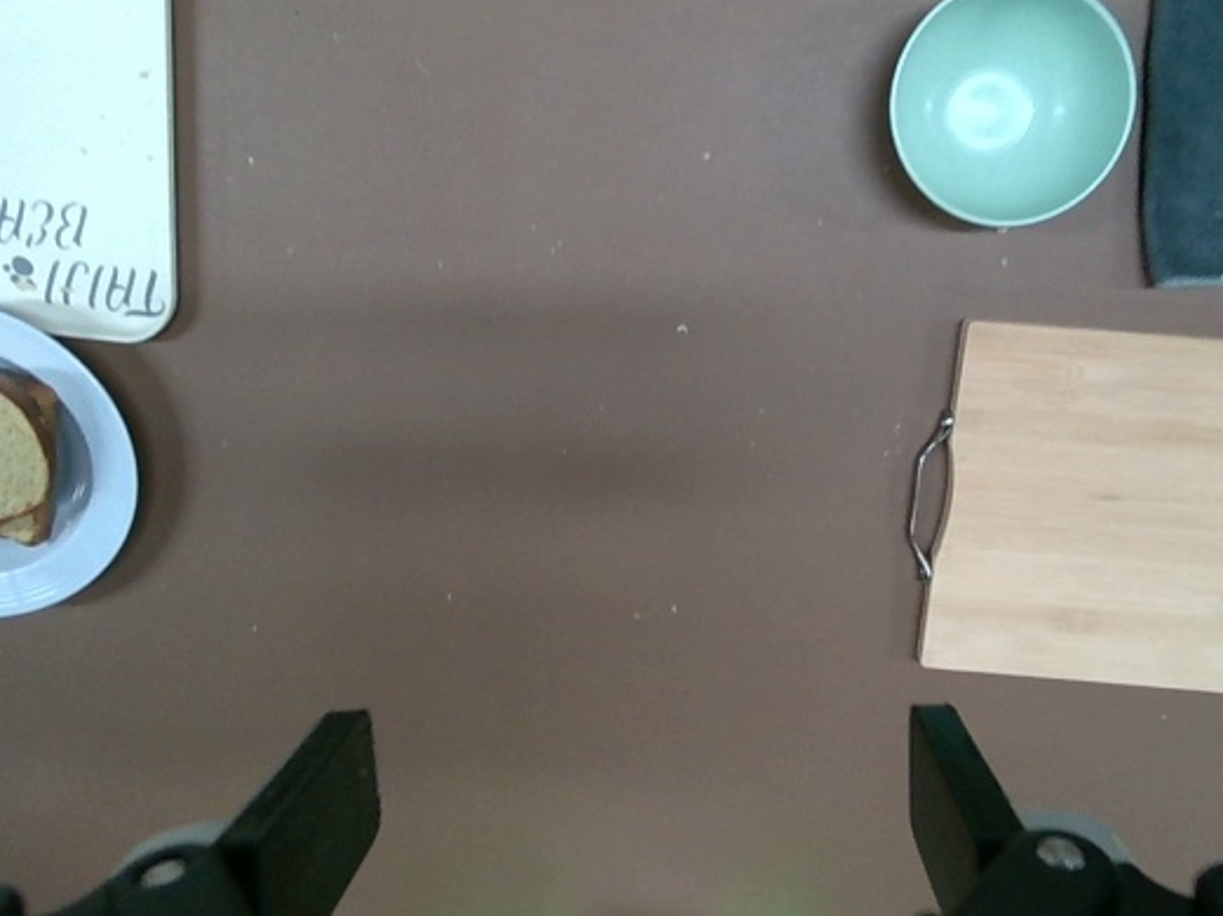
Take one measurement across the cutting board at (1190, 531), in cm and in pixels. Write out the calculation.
Physical span ≈ 23.6 cm
Opposite edges: (1177, 686), (1207, 338)
Apparent span = sqrt((1207 - 1177)^2 + (686 - 338)^2) = 349 px
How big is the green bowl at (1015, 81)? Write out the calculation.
Physical span ≈ 13.2 cm
Opposite edges: (928, 14), (1098, 184)
Apparent span = sqrt((1098 - 928)^2 + (184 - 14)^2) = 240 px
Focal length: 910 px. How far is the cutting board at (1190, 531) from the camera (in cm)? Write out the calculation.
Depth = focal length * physical span / apparent span = 910 * 23.6 / 349 = 61.5 cm
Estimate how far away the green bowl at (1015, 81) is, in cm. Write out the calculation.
Depth = focal length * physical span / apparent span = 910 * 13.2 / 240 = 50.0 cm
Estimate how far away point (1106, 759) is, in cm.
62.8
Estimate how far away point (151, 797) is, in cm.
67.2
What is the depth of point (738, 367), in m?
0.583
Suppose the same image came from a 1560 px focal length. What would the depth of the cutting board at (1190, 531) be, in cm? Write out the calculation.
Depth = focal length * physical span / apparent span = 1560 * 23.6 / 349 = 105.5 cm
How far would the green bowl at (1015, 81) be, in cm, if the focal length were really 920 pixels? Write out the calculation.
Depth = focal length * physical span / apparent span = 920 * 13.2 / 240 = 50.6 cm
